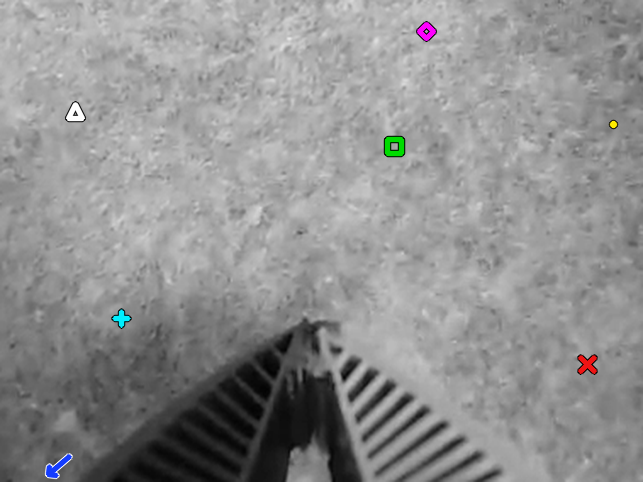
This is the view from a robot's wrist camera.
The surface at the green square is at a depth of 18.3 cm.
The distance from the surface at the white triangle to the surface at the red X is 14.3 cm.
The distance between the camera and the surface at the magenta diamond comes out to 19.2 cm.
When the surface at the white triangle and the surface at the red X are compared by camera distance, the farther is the surface at the white triangle.
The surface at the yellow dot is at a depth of 17.4 cm.
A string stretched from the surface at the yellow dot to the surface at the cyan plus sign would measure 12.3 cm.
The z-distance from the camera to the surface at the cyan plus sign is 18.2 cm.
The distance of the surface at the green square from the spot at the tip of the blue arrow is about 10.8 cm.
